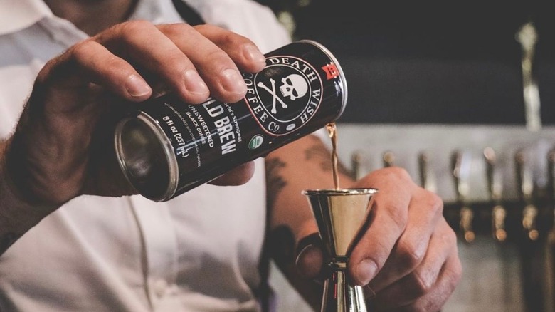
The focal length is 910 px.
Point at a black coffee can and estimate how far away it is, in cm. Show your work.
Location: (230, 130)
Opposite edges: (121, 168), (343, 74)
Size in the image = √((343 - 121)² + (168 - 74)²) = 241 px
True size ≈ 12.8 cm
Depth = focal length · true size / size in the image = 910 · 12.8 / 241 = 48.3 cm
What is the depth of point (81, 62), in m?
0.48
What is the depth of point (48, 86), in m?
0.50
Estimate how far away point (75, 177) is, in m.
0.54
